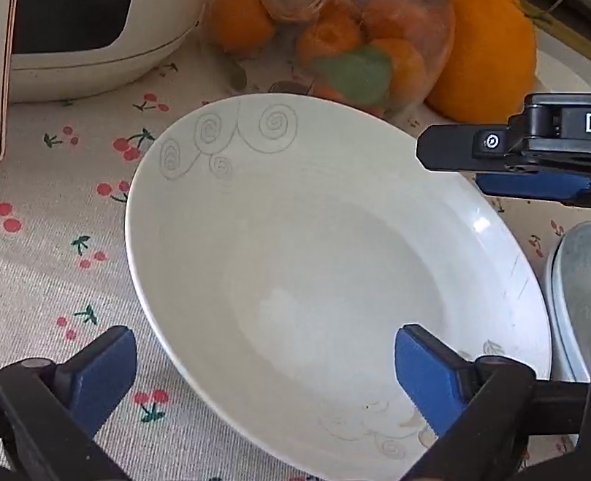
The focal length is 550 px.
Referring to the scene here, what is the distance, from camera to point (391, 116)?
0.975ft

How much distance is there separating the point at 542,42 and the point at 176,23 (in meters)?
0.363

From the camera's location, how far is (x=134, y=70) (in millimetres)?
227

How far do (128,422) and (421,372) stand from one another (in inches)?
3.40

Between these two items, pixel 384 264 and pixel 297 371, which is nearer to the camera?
pixel 297 371

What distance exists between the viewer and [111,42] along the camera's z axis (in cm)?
20.2

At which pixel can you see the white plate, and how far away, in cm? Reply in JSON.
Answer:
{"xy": [329, 282], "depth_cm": 21.7}

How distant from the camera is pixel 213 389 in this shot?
14.4 centimetres

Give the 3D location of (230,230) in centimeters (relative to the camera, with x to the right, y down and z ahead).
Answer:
(-2.5, -0.4, 21.2)

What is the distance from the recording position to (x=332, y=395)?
0.184m

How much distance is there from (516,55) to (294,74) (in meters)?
0.157

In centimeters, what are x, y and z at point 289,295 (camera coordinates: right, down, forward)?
(-0.2, 2.1, 20.5)

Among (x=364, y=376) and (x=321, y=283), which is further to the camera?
(x=321, y=283)

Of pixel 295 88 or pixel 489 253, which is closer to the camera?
pixel 489 253

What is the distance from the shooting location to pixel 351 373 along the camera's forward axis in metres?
0.193

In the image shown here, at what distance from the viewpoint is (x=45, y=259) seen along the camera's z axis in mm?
171

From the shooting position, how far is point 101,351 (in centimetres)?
11.4

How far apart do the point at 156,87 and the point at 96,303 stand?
12.6 centimetres
